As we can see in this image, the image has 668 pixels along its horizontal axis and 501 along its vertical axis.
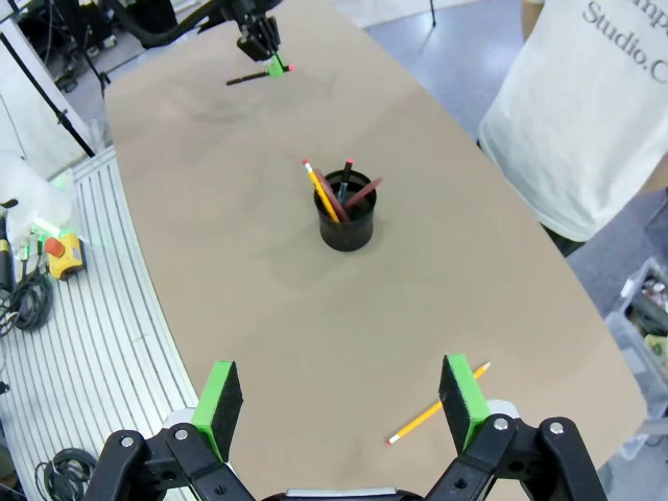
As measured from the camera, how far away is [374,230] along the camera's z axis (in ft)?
1.91

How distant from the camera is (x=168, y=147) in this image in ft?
2.18

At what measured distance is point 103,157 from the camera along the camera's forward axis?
0.84 m

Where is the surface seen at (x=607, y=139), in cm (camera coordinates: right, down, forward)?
(43.0, -19.0, 46.5)

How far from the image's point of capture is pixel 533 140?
1.952ft

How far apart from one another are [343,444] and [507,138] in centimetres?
61.0

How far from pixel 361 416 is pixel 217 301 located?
270 millimetres

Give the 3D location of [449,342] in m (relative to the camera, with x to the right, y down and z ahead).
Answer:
(0.163, 0.117, 0.515)

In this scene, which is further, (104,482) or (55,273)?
(55,273)

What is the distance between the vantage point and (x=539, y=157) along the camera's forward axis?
60.3 centimetres

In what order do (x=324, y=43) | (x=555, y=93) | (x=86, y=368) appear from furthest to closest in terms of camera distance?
(x=324, y=43), (x=86, y=368), (x=555, y=93)

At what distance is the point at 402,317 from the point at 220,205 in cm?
34.5

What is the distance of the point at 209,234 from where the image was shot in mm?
593

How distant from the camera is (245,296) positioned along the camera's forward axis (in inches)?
21.79

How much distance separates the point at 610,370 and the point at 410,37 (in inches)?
87.77

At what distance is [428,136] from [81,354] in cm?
81.7

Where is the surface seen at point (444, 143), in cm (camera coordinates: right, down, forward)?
(19.5, -20.7, 63.4)

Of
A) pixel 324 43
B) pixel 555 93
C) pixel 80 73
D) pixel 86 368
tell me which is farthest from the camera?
pixel 80 73

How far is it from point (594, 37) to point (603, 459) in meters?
0.64

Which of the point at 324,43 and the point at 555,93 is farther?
the point at 324,43

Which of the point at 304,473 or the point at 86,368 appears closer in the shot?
the point at 304,473

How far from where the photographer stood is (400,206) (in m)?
0.59

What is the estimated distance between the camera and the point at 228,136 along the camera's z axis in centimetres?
66.3
